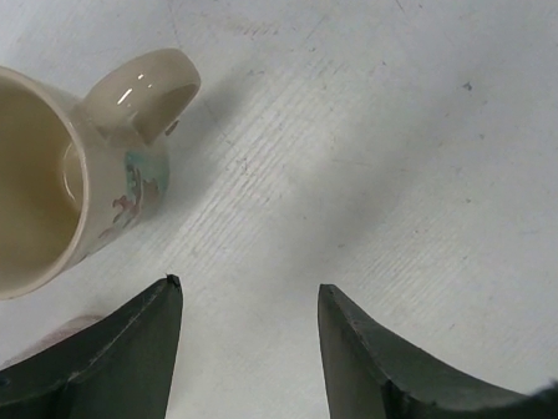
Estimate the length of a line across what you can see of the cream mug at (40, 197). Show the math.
Real size: about 7.7 cm
Opposite edges: (32, 78), (47, 281)
Size in the image = sqrt((47 - 32)^2 + (281 - 78)^2) = 204 px
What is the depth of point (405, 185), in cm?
30.6
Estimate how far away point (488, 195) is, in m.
0.30
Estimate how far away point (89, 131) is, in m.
0.19
